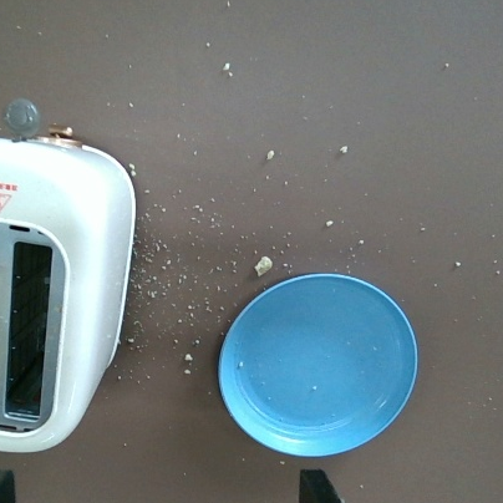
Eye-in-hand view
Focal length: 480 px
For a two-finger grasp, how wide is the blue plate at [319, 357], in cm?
I'd estimate 19.5 centimetres.

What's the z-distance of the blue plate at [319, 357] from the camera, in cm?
The blue plate at [319, 357] sits about 49.5 centimetres away.

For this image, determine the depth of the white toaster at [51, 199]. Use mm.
299 millimetres.

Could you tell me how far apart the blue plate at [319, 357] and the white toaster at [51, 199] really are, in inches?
It's about 12.5 inches.

